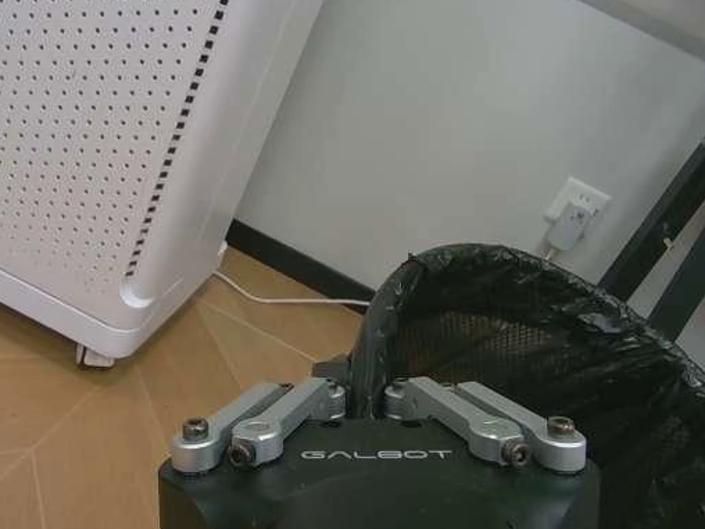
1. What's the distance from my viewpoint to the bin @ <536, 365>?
The bin @ <536, 365> sits about 29.1 centimeters away.
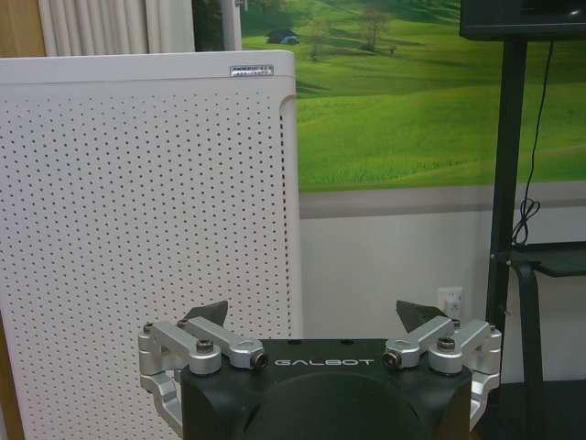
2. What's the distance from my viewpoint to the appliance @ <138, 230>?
The appliance @ <138, 230> sits about 62.6 centimeters away.
